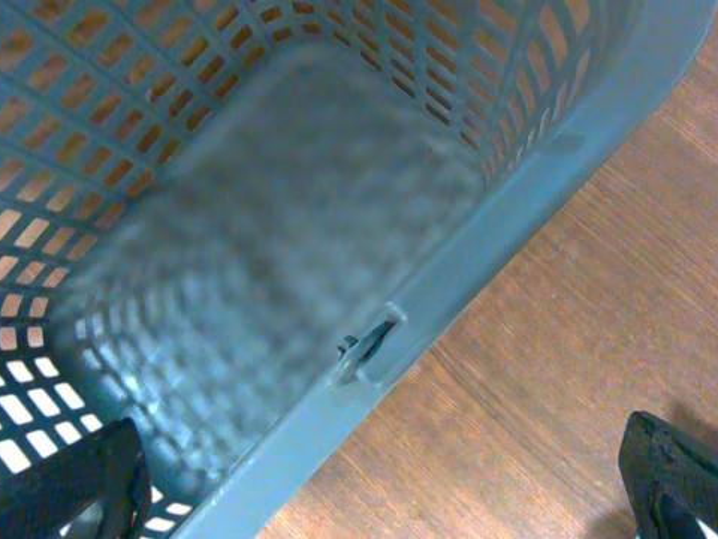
Of the two, the point at x=106, y=479 and the point at x=347, y=219, the farther is the point at x=347, y=219.
From the viewpoint of this photo, the point at x=699, y=387 is thirty-five centimetres away.
The scene depth at the point at x=705, y=421 is thirty-five centimetres.
Seen from the camera, the point at x=121, y=307 lies further off than the point at x=513, y=87 by about seventeen centimetres.
The range from the camera to the point at x=714, y=390 is thirty-five centimetres.
